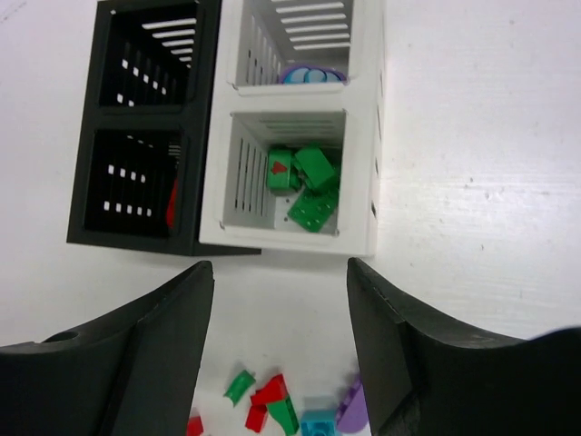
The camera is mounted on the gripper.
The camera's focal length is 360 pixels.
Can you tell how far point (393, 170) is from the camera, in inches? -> 13.0 in
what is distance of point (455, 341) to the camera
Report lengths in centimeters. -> 6.5 cm
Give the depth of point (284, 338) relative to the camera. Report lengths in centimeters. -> 34.6 cm
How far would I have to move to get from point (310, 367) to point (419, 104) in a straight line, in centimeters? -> 26.4 cm
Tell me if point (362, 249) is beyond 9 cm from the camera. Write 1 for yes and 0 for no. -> 1
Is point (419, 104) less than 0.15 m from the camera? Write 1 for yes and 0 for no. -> 0
